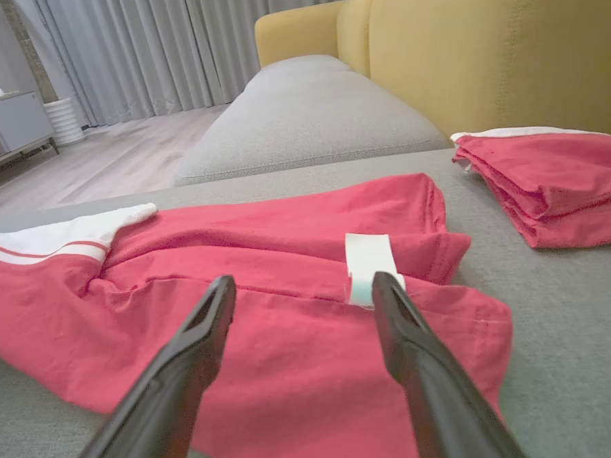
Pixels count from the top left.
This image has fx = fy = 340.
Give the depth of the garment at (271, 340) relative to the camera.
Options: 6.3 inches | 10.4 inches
6.3 inches
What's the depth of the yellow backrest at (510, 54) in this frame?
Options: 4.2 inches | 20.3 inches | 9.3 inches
20.3 inches
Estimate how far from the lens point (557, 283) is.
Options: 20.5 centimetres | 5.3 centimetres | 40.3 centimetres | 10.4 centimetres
20.5 centimetres
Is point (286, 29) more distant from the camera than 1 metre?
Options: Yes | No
Yes
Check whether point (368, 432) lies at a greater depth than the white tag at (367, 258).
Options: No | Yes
No
